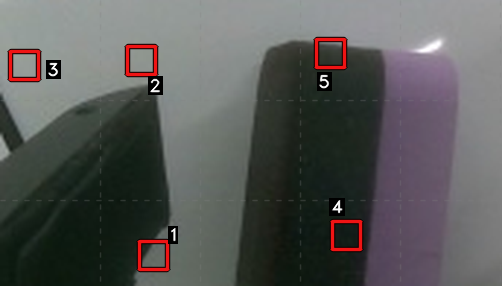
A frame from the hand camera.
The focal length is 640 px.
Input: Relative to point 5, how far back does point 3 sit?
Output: 42 millimeters.
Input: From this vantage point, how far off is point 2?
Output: 140 millimeters.
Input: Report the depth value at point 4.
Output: 97 millimeters.
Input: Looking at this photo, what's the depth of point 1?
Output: 145 millimeters.
